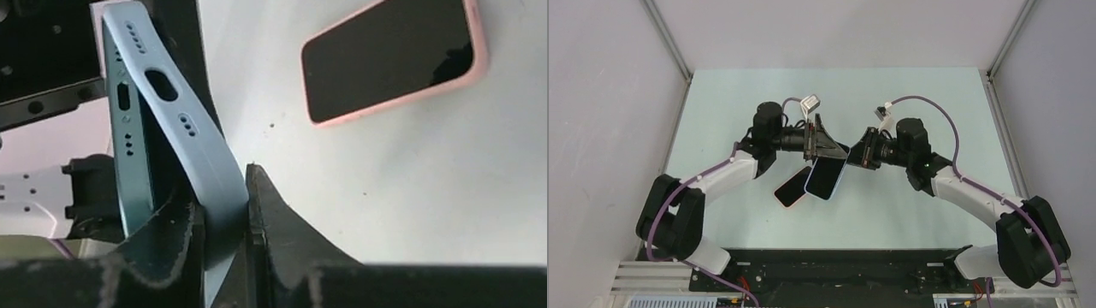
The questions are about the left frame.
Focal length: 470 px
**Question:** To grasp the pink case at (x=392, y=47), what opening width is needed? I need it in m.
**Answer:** 0.071

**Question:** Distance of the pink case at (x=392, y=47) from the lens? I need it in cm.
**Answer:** 30.9

